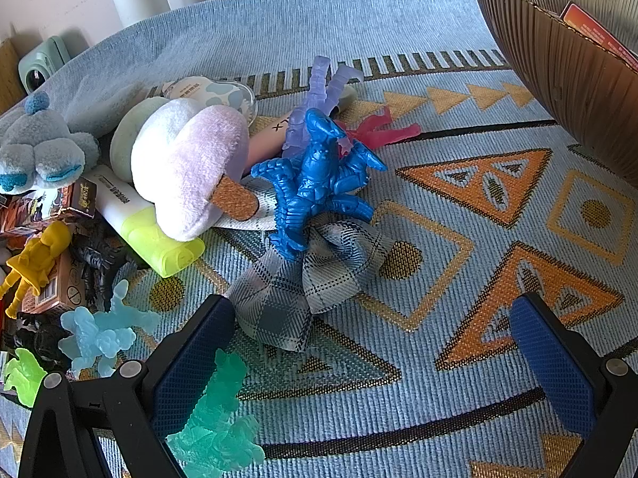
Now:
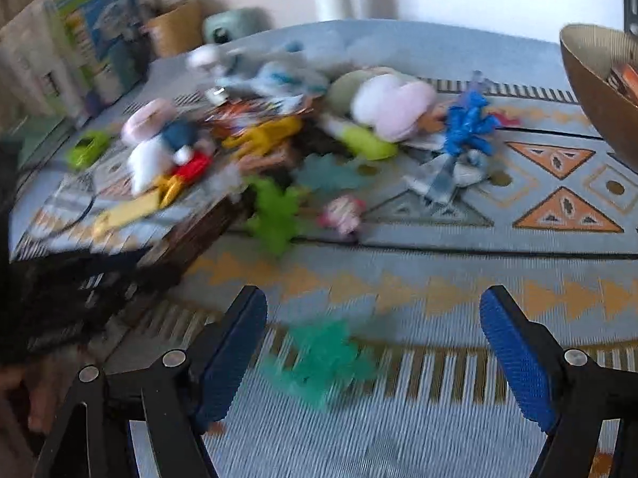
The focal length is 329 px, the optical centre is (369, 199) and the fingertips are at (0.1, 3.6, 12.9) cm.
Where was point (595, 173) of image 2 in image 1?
[560, 194]
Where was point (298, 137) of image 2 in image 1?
[74, 250]
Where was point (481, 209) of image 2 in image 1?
[373, 343]
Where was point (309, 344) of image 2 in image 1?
out of view
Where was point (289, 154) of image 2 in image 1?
[65, 284]
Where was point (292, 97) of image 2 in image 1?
[50, 190]
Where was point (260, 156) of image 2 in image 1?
[38, 294]
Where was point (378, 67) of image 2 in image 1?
[184, 80]
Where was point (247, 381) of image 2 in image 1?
out of view
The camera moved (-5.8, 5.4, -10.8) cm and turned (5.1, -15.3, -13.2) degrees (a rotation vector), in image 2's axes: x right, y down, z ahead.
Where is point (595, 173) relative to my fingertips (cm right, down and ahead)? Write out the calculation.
Same point in image 1: (560, 194)
Lens distortion: too large to triangulate
Depth: about 21.6 cm
Right of the camera: about 17.9 cm
Down from the camera: about -2.1 cm
Offset = (right, down, depth) - fingertips = (17.9, -2.1, 21.6) - (0.1, 3.6, 12.9) = (17.8, -5.7, 8.7) cm
Between the fingers? no
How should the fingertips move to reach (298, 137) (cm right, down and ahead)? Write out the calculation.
Same point in image 1: (74, 250)
Lens distortion: too large to triangulate
Depth: about 24.8 cm
Right of the camera: about -5.6 cm
Down from the camera: about -4.8 cm
Offset = (right, down, depth) - fingertips = (-5.6, -4.8, 24.8) - (0.1, 3.6, 12.9) = (-5.7, -8.4, 11.9) cm
Between the fingers? no
